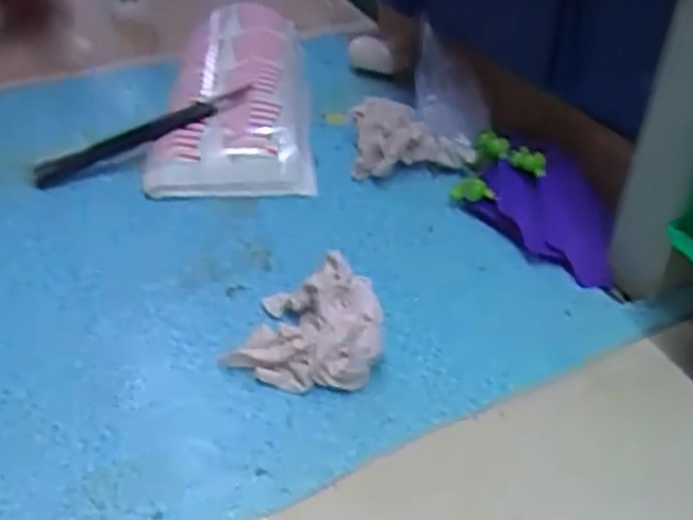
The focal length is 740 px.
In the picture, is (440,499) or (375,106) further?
(375,106)

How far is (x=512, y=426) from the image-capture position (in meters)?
0.34

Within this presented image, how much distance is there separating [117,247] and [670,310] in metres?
0.32

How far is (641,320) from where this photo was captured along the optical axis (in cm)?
39.7

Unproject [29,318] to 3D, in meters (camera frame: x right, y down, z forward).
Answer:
(-0.163, 0.030, 0.396)

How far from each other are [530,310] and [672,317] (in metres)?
0.08

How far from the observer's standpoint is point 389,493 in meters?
0.32

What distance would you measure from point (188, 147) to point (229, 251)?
96 mm

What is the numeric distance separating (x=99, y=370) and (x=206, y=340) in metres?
0.05

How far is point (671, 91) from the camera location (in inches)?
13.34

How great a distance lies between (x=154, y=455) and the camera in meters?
0.33

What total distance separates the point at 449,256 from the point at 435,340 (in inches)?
2.65

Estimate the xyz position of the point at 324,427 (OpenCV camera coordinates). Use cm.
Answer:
(-1.0, 7.7, 34.1)

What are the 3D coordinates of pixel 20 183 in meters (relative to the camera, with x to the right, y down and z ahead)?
(-0.209, -0.049, 0.493)

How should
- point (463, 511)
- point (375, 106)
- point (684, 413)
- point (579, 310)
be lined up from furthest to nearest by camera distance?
1. point (375, 106)
2. point (579, 310)
3. point (684, 413)
4. point (463, 511)

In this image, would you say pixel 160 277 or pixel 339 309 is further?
pixel 160 277

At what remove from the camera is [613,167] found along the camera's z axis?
0.41 m

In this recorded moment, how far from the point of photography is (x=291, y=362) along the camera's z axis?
35.6 cm

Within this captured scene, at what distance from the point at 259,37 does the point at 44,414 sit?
0.34 metres

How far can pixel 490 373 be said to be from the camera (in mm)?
364

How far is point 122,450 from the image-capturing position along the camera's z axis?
33.6cm

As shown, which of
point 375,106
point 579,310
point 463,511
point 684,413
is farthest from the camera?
point 375,106
